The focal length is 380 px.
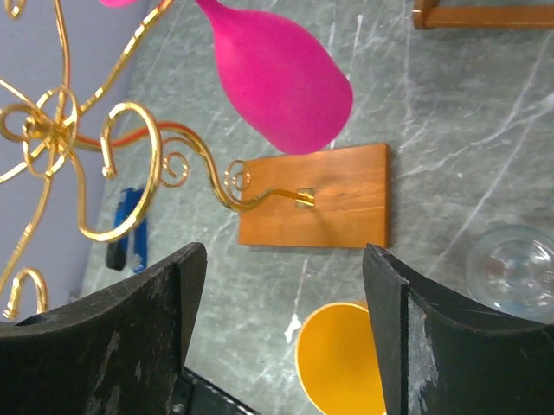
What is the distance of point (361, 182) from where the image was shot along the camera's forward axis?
16.91 inches

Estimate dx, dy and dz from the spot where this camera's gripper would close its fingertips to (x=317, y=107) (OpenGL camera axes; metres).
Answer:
(0.026, 0.088, -0.113)

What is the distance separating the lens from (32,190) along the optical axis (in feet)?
2.29

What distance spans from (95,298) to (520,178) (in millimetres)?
387

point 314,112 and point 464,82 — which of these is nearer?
point 314,112

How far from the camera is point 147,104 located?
2.407 ft

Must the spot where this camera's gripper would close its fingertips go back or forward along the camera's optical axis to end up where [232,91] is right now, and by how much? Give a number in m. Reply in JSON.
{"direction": "forward", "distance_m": 0.102}

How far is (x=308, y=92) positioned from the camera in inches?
9.95

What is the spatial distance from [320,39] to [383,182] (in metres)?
0.24

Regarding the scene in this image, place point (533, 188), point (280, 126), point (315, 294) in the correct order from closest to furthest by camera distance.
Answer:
point (280, 126) < point (533, 188) < point (315, 294)

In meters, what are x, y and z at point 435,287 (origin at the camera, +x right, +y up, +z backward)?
(0.041, -0.021, -0.095)

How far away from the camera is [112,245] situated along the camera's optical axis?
637 millimetres

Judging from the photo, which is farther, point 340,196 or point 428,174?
point 340,196

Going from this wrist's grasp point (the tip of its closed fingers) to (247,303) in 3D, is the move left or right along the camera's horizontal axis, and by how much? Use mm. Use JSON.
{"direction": "left", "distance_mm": 44}

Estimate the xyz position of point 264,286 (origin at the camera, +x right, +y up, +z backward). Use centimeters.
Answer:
(-1.7, -10.8, -51.5)

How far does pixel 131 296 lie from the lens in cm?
9.1

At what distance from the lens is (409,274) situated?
105 millimetres

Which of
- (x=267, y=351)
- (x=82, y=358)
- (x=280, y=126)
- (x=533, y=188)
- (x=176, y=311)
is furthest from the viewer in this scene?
(x=267, y=351)

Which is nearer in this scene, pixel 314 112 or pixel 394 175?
pixel 314 112

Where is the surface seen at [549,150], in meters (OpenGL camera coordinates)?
(0.261, 0.055, -0.342)

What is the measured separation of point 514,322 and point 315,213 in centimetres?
39.3

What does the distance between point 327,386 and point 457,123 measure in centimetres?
29.8

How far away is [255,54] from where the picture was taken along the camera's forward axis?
232 mm

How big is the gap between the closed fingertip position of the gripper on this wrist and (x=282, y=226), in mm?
336

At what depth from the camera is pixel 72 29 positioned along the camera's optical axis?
0.70 m

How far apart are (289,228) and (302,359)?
212 mm

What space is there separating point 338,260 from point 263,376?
7.35 inches
